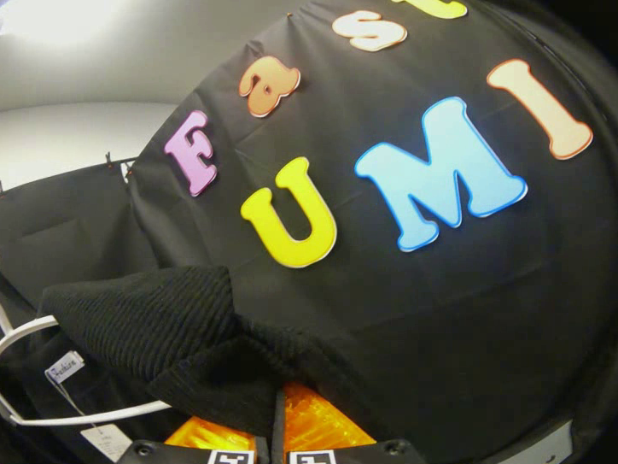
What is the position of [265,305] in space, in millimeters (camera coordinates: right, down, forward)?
(-147, 290, 915)

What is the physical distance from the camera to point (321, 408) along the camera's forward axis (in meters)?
0.091

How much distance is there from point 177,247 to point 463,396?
126.1cm

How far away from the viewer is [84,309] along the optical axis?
3.98 inches

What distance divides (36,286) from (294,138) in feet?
3.922

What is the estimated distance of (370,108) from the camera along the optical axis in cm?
68.4

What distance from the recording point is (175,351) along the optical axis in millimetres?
94

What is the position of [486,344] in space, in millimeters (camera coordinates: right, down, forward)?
(503, 322, 569)

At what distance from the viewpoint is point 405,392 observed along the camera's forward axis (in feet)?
2.238

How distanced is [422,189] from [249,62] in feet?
2.748

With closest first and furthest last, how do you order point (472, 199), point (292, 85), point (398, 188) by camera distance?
point (472, 199) → point (398, 188) → point (292, 85)

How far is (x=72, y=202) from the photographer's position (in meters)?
0.981

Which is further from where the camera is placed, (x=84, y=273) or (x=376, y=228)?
(x=84, y=273)

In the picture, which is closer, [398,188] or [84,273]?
[398,188]

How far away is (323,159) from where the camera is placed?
78.6 cm

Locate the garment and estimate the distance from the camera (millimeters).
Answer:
(148, 337), 95 millimeters

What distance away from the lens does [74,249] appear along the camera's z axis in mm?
871

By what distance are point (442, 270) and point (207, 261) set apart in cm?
84.6
